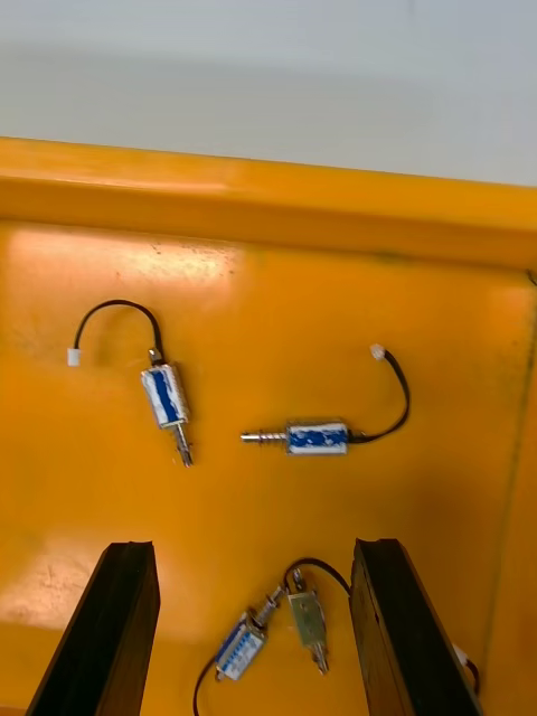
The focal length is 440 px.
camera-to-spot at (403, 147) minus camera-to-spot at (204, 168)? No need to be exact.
~3 inches
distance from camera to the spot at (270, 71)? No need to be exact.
~9 inches
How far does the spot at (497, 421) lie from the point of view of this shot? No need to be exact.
~9 inches
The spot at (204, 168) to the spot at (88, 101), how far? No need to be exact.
~5 inches
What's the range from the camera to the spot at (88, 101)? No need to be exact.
~9 inches
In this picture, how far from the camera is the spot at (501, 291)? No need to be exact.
~9 inches
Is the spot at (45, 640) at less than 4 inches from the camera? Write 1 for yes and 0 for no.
0
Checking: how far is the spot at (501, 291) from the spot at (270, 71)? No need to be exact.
~6 inches
